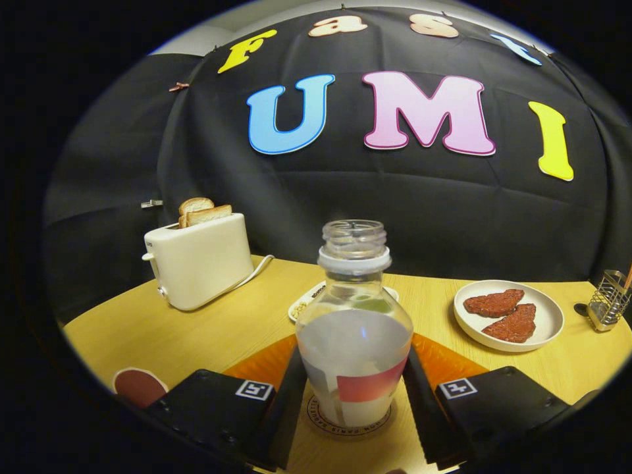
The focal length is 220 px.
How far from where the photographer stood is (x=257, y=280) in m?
0.462

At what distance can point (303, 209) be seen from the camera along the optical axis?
1.943 ft

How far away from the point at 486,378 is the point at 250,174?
71.6cm

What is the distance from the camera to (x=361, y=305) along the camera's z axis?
0.091 metres

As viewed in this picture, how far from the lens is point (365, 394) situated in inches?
3.26

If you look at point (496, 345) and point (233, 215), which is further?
point (233, 215)

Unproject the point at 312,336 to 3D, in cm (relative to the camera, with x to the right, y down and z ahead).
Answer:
(-0.4, 5.3, 9.2)

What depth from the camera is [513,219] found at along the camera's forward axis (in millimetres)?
360

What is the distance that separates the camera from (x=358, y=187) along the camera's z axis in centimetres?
51.4

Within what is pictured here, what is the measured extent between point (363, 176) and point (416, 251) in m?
0.252

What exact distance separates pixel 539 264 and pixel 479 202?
0.951 feet

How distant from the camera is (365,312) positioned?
8.9cm

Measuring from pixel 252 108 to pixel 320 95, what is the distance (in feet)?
0.815

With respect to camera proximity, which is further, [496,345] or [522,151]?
[522,151]

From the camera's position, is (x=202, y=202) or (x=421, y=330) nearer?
(x=421, y=330)

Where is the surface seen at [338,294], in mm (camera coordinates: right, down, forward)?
(10, 30, 96)

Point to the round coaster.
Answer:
(351, 431)

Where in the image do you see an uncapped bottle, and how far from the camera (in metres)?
[354,329], 0.086 metres

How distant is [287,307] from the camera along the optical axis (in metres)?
0.339
